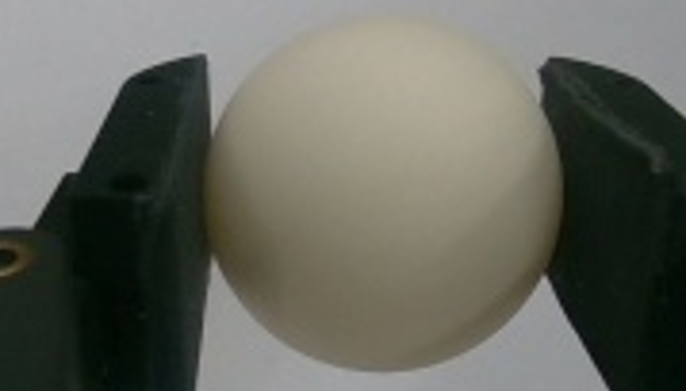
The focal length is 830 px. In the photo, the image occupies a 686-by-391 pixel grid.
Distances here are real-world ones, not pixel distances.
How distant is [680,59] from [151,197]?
10.69 inches

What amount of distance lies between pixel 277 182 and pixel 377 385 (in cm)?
12.5

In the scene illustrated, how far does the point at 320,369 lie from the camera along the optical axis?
0.212m

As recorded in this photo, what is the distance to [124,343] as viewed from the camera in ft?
0.277

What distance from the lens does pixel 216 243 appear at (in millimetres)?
104

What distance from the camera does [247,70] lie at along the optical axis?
0.894ft

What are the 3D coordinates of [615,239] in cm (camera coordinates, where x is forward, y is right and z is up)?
(9.3, 3.0, -0.5)

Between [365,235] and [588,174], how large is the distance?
28 millimetres

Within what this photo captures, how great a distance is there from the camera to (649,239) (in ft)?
0.280

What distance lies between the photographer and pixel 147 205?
8.0 centimetres

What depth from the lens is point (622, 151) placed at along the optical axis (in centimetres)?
9.1

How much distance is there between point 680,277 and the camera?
8.4 cm

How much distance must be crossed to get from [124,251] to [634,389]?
2.18 inches

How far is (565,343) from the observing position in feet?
0.747

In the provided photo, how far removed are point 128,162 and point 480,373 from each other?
0.153 metres

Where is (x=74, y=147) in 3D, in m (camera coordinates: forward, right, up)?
(0.243, -0.079, 0.014)

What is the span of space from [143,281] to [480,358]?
0.155 meters

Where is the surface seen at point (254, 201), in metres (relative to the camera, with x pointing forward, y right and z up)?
(0.100, -0.011, -0.001)
